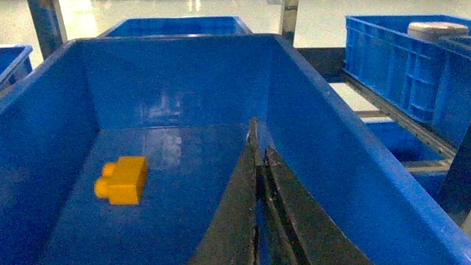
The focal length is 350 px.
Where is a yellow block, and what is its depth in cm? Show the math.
Pixel: (121, 179)
Opposite edges: (120, 157), (120, 205)
Span in the image = 205 − 157 = 48 px
True span ≈ 6.7 cm
Depth = focal length × true span / span in the image = 350 × 6.7 / 48 = 48.9 cm
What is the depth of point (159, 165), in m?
0.54
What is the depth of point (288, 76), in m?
0.50
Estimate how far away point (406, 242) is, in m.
0.22
